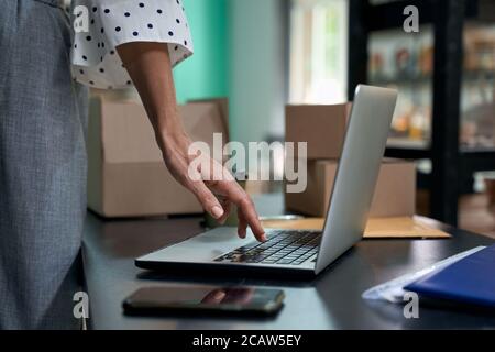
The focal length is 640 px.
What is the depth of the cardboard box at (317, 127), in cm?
143.8
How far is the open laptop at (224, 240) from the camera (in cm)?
83.4
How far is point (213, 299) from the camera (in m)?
0.622
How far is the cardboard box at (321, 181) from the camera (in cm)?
137.3
